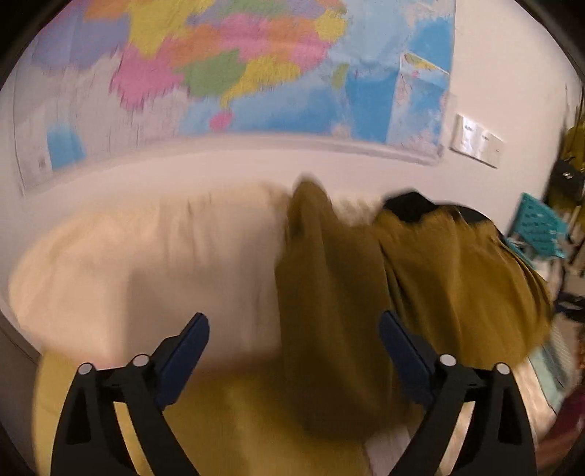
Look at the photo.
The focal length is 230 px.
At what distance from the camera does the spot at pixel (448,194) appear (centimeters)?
39.7cm

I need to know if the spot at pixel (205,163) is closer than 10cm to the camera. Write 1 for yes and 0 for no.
0

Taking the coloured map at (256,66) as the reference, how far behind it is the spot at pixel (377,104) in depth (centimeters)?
5.9cm

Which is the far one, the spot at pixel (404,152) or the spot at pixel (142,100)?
the spot at pixel (404,152)

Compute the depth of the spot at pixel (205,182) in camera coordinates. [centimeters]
29.7cm

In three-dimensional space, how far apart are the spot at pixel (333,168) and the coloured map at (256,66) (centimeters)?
19.2cm

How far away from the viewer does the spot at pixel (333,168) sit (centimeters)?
33.0cm

